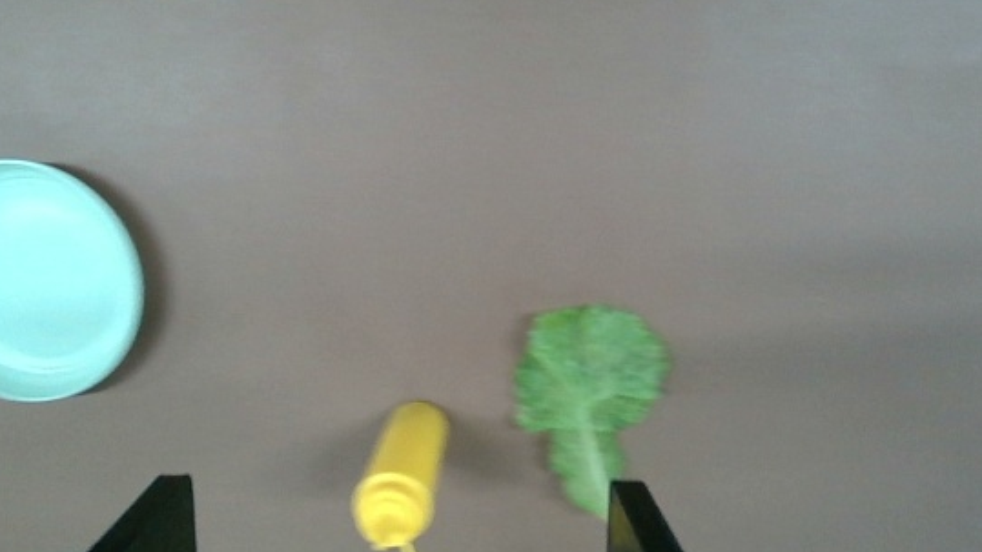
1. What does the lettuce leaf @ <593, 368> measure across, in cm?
10.2 cm
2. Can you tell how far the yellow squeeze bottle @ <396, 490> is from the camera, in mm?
436 mm
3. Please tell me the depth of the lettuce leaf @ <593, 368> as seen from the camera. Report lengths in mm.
543 mm
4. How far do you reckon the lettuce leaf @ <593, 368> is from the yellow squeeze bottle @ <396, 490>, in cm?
18.7 cm
